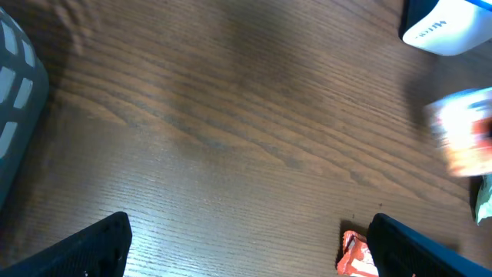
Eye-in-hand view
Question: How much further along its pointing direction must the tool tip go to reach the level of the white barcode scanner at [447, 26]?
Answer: 231 millimetres in the pointing direction.

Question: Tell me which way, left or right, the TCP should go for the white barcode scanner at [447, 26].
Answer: right

